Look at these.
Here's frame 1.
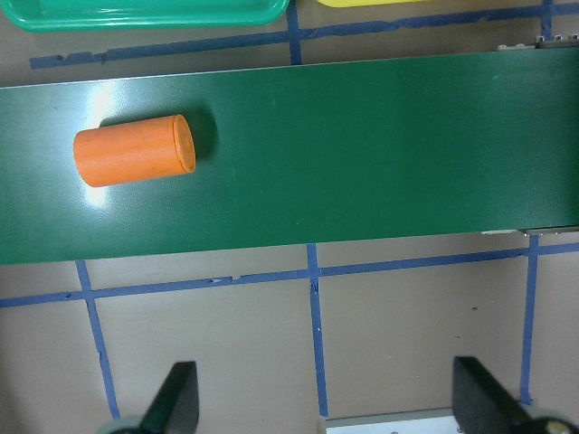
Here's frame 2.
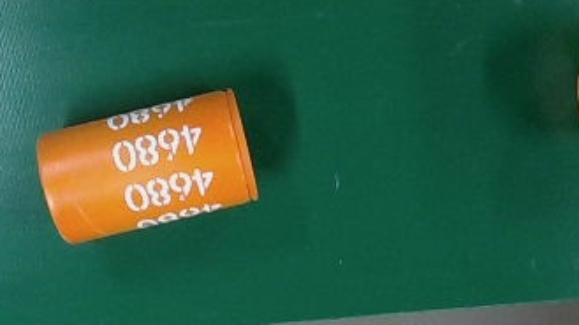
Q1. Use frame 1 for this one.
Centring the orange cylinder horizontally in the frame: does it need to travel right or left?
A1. right

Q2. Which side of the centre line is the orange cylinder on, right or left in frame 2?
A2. left

